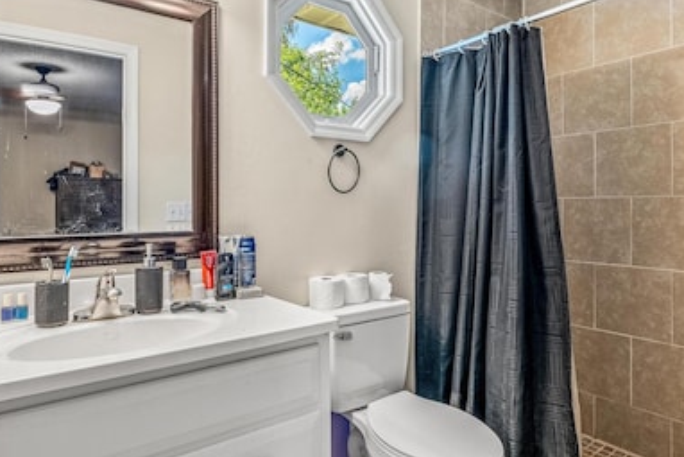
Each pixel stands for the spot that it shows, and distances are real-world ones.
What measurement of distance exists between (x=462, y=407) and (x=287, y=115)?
1.30 m

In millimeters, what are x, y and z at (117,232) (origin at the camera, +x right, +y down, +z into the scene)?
(-660, 7, 1427)

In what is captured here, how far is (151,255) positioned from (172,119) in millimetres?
426

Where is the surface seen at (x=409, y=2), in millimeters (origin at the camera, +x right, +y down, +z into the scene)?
(296, -999, 2092)

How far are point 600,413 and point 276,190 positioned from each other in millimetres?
1893

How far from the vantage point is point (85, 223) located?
1.38 m

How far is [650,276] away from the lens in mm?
2138

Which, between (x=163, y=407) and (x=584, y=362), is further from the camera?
(x=584, y=362)

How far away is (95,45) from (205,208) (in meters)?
0.56

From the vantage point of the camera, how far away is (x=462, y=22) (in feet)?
7.52

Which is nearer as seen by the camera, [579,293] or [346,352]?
[346,352]

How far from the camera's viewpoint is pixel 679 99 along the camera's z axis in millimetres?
2026

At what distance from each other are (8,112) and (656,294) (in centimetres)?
248

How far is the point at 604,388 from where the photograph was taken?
2326 millimetres

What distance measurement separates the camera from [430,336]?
2056 millimetres

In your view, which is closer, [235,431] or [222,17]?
[235,431]

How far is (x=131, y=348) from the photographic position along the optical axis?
4.12 ft

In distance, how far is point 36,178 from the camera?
51.1 inches

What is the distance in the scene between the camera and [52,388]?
87cm

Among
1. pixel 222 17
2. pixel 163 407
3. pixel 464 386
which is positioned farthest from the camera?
pixel 464 386

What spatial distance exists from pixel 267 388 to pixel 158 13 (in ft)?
3.75

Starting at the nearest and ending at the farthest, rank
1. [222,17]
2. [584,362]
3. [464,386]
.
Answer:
[222,17]
[464,386]
[584,362]

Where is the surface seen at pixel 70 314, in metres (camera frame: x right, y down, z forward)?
(-0.71, 0.22, 1.29)
